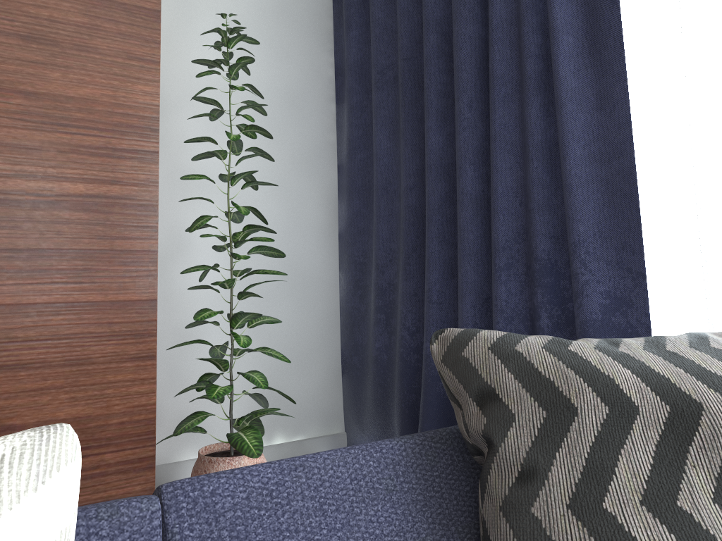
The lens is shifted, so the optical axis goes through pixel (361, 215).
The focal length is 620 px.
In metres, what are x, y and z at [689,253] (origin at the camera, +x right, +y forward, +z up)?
(0.92, 1.74, -0.11)

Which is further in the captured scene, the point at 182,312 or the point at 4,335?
the point at 182,312

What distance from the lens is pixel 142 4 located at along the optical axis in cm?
162

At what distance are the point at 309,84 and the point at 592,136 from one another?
1.58 m

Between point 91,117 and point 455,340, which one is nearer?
point 455,340

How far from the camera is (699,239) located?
1.64 m

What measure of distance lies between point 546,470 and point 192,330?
213 cm

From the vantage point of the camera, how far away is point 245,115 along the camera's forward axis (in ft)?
7.36

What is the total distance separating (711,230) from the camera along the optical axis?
1632 millimetres

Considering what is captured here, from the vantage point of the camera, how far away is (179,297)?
2636mm

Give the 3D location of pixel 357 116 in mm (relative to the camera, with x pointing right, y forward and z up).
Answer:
(-15, 2977, 471)

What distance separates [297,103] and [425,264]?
1.10 metres

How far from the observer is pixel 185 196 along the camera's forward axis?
2695mm

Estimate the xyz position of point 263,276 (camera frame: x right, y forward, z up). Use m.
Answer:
(-0.45, 2.86, -0.28)

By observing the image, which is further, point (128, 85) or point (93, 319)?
point (128, 85)

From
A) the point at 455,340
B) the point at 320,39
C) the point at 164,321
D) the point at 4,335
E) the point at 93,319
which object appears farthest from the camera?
the point at 320,39

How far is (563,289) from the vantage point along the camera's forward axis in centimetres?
202

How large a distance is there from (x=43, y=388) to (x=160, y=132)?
1469mm

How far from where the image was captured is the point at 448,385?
0.89 meters

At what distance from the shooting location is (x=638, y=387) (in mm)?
792

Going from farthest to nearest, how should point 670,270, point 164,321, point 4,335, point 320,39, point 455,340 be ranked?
point 320,39, point 164,321, point 670,270, point 4,335, point 455,340

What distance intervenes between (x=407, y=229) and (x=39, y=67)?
1.54m

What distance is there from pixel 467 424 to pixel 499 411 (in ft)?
0.18
